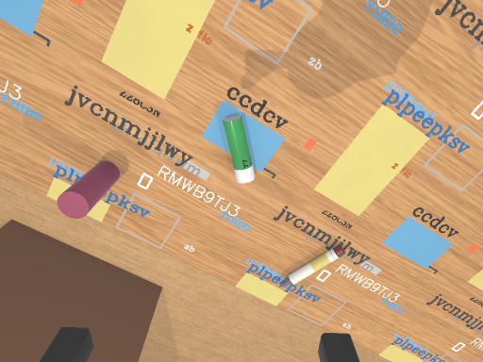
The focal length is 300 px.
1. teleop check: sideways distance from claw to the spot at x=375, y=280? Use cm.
Right 19.3 cm
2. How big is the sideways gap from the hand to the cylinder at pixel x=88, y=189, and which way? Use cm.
Left 13.4 cm
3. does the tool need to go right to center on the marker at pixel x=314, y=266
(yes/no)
Yes
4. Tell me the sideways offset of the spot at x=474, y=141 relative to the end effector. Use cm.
Right 26.4 cm
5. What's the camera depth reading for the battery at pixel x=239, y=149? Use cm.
31.6 cm
